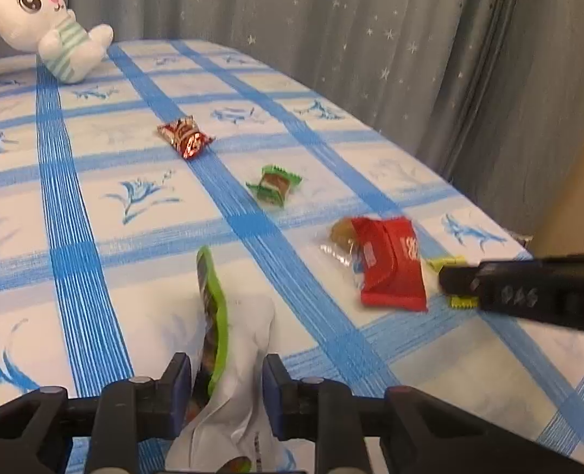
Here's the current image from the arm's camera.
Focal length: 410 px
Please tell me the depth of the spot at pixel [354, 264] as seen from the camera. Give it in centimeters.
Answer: 25.6 centimetres from the camera.
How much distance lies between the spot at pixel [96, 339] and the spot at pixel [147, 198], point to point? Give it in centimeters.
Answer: roughly 12.1 centimetres
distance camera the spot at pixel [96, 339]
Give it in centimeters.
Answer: That's 17.0 centimetres.
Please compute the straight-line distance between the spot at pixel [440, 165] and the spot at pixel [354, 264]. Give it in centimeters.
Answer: Just about 126.0 centimetres.
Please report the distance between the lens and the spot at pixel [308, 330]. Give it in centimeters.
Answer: Approximately 20.5 centimetres.
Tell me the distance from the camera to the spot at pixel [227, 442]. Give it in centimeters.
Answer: Close to 12.4 centimetres.
